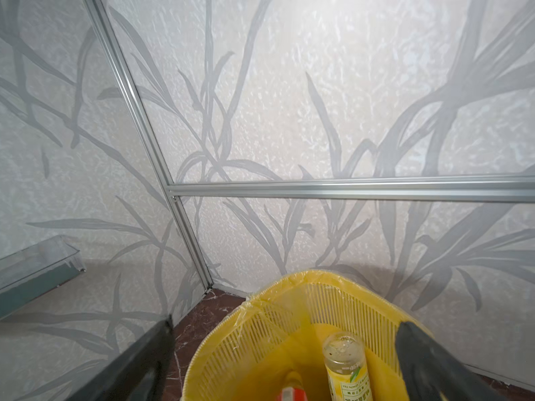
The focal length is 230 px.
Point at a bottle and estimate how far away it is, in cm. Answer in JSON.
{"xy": [344, 358], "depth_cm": 32.7}
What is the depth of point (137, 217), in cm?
72.3
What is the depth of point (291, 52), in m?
0.419
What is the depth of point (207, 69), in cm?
52.7
